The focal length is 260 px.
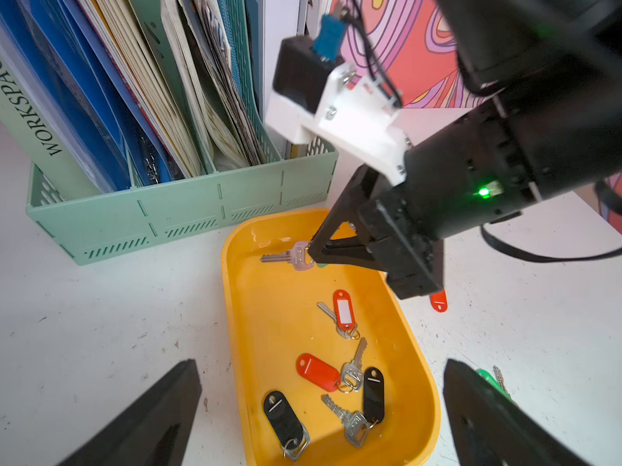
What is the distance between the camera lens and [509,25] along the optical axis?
0.094m

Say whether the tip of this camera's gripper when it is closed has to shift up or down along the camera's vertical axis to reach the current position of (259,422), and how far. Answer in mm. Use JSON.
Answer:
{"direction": "down", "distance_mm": 117}

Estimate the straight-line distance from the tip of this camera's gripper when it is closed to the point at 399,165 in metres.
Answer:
0.109

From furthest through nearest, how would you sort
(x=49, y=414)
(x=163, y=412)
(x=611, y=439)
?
(x=611, y=439)
(x=49, y=414)
(x=163, y=412)

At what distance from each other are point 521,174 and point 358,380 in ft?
0.792

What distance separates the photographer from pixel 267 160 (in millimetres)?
379

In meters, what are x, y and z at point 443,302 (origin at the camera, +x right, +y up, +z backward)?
(0.180, -0.089, -0.350)

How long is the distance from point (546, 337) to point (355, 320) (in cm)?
27.1

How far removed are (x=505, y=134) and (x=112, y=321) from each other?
361 mm

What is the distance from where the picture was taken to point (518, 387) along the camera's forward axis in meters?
0.303

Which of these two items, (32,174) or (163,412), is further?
(32,174)

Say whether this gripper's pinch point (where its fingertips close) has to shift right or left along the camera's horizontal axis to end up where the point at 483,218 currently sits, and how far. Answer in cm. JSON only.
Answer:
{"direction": "right", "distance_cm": 8.8}

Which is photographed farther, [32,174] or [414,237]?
[32,174]

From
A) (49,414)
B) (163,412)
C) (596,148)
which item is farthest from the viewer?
(49,414)

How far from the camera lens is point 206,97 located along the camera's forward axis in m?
0.301

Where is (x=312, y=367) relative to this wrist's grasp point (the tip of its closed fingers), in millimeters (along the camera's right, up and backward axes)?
(-1, -85, -183)

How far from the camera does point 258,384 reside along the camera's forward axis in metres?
0.265

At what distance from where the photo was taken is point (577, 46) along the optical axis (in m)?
0.088

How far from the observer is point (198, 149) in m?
0.360

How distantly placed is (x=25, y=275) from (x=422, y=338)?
0.455 meters

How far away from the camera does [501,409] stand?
69 mm

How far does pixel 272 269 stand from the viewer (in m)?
0.338

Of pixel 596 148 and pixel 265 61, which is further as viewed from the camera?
pixel 265 61

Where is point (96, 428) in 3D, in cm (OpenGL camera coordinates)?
(-18.3, -15.6, -23.0)

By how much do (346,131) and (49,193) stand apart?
1.039 feet

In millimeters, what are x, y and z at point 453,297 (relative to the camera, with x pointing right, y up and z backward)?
(200, -84, -361)

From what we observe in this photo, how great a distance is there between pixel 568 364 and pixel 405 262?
37.0cm
